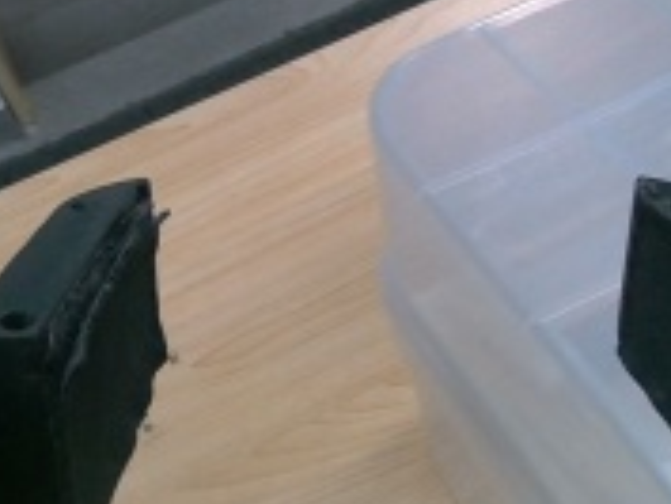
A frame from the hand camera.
Prompt: How far off is pixel (456, 305) from pixel (396, 316)? Answer in centimetres. Digits only.
Response: 4.5

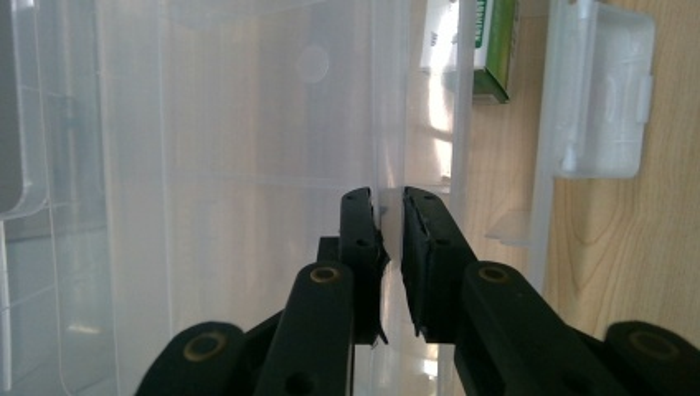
Prompt: How far off is pixel (421, 53) from pixel (395, 170)? Answer in centimetres. Digits only.
Response: 7.2

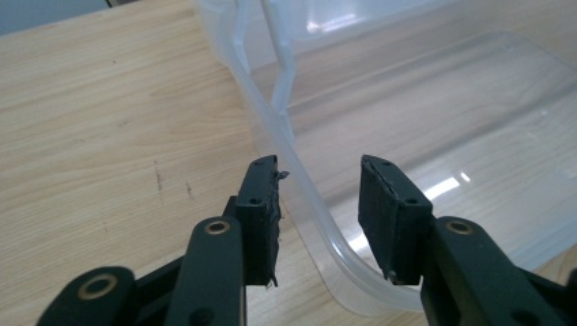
Prompt: How far off is pixel (8, 109) from pixel (320, 34)? Answer in centimetres. Digits only.
Response: 31.9

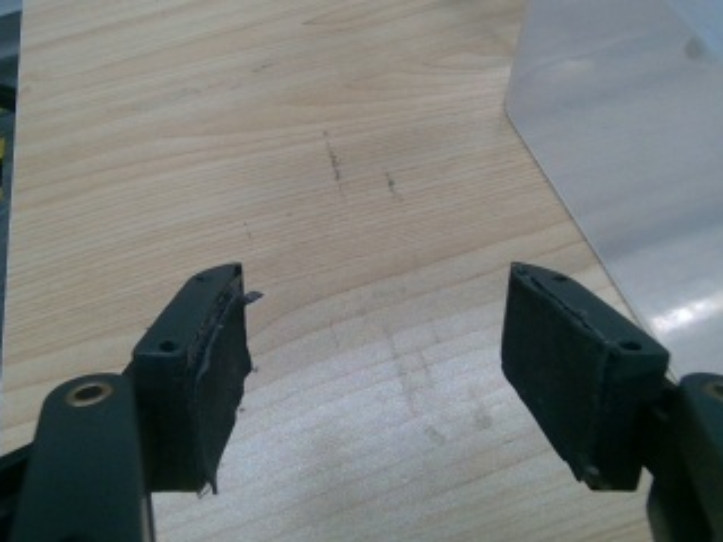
Prompt: How far off is pixel (511, 48) from pixel (353, 457)? Answer in centimetres. Digits only.
Response: 20.5

